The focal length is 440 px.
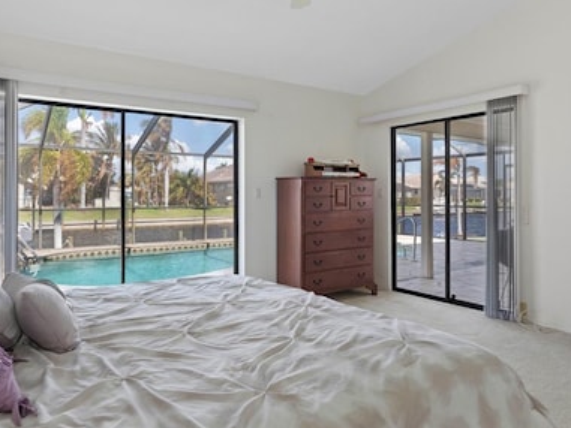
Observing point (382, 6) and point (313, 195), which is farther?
point (313, 195)

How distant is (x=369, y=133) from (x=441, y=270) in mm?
1869

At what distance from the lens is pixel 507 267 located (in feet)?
13.7

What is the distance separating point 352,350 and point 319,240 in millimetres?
3348

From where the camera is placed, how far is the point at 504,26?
4188 millimetres

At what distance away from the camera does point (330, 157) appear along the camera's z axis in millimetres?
5456

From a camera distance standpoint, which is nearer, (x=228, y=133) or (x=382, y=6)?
(x=382, y=6)

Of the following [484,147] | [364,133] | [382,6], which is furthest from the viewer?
[364,133]

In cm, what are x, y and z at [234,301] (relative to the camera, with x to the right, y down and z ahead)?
(-24, 42, 213)

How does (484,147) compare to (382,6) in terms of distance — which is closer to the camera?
(382,6)

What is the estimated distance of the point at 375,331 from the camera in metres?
1.64

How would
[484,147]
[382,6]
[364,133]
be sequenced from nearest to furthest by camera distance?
[382,6] < [484,147] < [364,133]

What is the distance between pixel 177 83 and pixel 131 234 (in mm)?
1564

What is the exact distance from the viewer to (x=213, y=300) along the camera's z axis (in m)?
2.15

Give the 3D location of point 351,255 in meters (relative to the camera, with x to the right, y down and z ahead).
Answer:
(0.75, 0.46, 5.07)

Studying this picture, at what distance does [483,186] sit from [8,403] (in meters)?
4.53

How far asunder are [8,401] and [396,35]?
4.34m

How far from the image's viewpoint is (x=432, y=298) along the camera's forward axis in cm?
503

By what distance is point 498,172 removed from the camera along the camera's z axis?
13.8 feet

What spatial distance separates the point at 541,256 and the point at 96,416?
13.4ft

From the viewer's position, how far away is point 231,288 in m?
2.41

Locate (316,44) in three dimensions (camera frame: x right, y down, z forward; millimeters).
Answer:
(310, -1690, 4322)

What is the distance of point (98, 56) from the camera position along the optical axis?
3.80m
